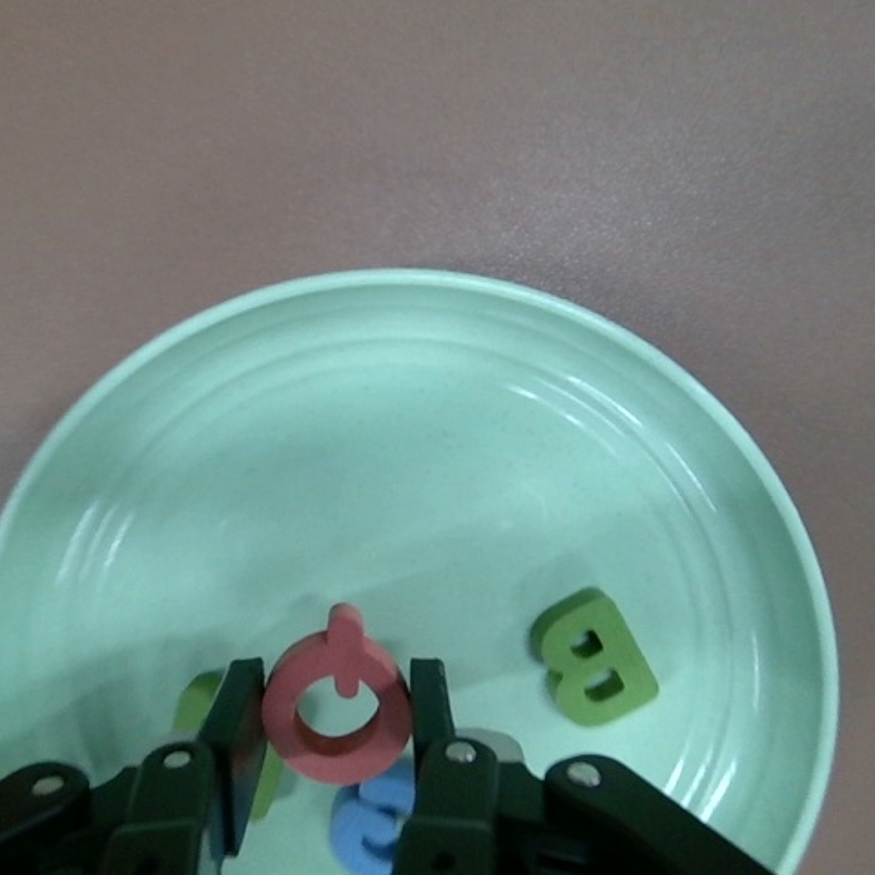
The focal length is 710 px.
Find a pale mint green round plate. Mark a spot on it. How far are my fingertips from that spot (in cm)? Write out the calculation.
Where the fingertips would meet: pixel (334, 697), depth ~ 16.4 cm
Pale mint green round plate: pixel (436, 451), depth ~ 17.2 cm
Ahead = object depth - fingertip depth = 17.2 - 16.4 = 0.8 cm
Right of the fingertips ~ 2.4 cm
Down from the fingertips ~ -5.7 cm
Straight-line distance = sqrt(ahead**2 + right**2 + down**2) = sqrt(0.8**2 + 2.4**2 + (-5.7)**2) = 6.2 cm
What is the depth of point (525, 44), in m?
0.17
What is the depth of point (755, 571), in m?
0.16
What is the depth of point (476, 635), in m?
0.18
